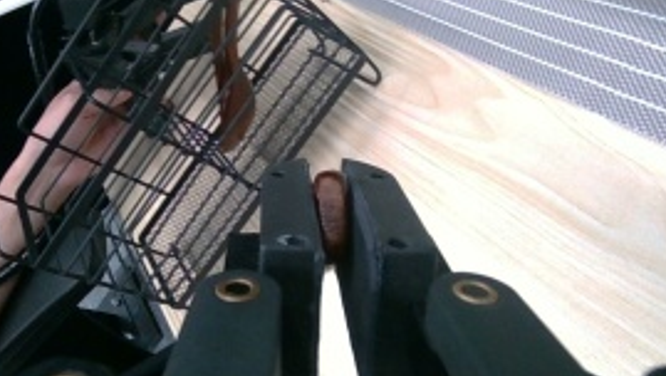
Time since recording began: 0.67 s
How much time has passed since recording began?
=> 0.67 s have passed since recording began.
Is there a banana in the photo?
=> No, there isn't one.
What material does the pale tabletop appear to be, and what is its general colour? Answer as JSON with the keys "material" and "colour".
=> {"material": "wood", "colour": "light beige"}
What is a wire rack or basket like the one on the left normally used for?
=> Holding or draining items
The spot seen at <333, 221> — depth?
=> 9.9 centimetres or so.
